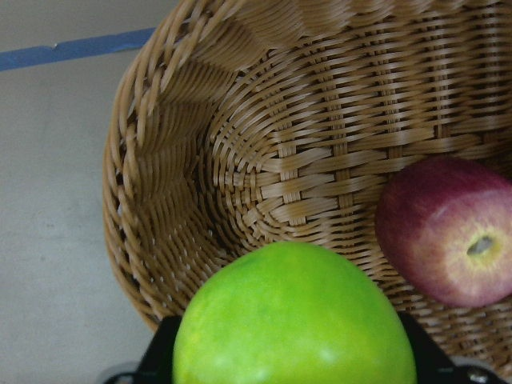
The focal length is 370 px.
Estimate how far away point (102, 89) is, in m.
0.219
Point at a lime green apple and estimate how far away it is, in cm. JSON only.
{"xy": [290, 314], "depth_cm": 11.3}
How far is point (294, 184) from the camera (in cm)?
23.2
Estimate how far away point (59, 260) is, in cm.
25.0
